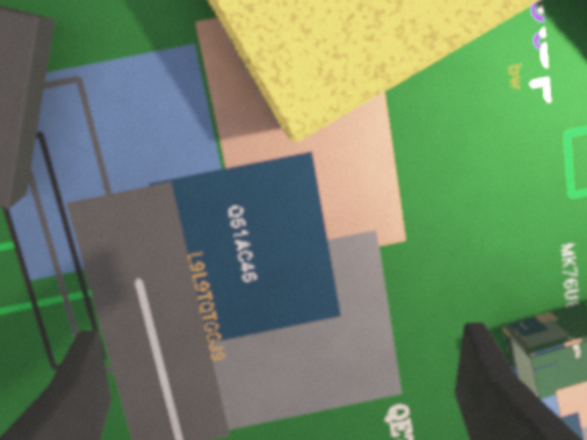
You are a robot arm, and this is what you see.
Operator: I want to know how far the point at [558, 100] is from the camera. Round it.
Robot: Roughly 26cm
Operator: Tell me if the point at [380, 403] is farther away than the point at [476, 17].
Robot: Yes
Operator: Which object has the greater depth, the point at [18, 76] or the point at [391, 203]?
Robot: The point at [391, 203]
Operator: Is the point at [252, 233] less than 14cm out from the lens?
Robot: No
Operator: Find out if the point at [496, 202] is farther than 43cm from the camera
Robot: No
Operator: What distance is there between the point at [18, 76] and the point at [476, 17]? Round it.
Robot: Roughly 14cm
